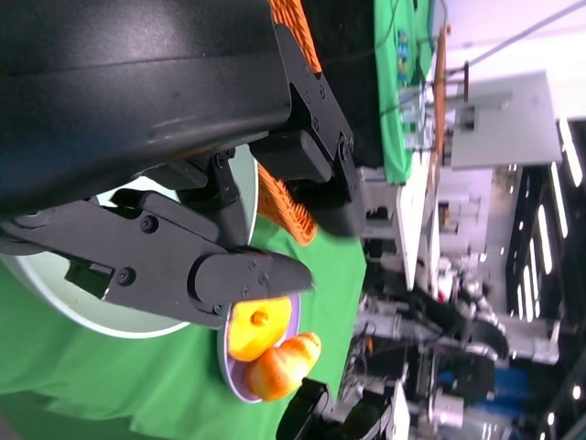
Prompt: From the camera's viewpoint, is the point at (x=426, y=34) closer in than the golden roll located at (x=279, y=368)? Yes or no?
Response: No

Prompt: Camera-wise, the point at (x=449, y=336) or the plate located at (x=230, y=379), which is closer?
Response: The plate located at (x=230, y=379)

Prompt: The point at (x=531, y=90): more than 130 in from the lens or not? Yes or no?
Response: No

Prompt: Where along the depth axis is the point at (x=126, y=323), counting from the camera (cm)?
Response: Roughly 21.2 cm

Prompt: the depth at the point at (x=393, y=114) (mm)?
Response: Roughly 1004 mm

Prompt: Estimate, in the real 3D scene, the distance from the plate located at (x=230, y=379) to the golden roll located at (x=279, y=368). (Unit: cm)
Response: Roughly 5.9 cm

